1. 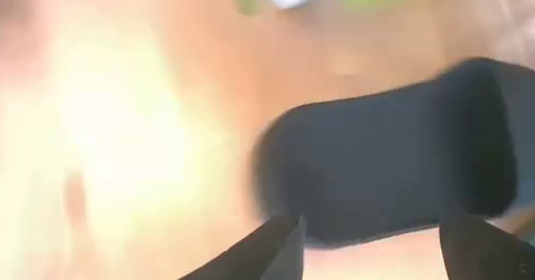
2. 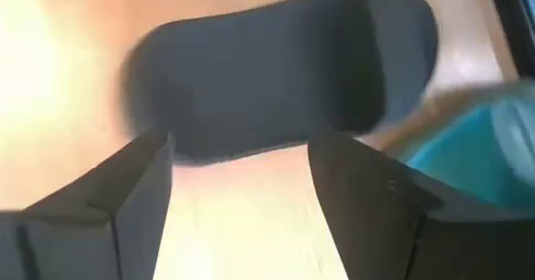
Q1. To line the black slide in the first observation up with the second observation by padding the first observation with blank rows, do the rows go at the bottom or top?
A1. bottom

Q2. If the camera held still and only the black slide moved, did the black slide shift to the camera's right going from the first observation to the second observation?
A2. no

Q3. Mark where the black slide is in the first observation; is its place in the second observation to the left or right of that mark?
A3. left

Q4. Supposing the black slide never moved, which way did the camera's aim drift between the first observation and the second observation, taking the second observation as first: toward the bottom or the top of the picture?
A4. the top

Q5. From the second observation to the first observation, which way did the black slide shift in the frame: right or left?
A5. right

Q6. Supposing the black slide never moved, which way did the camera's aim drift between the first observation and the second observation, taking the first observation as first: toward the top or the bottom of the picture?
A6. the bottom

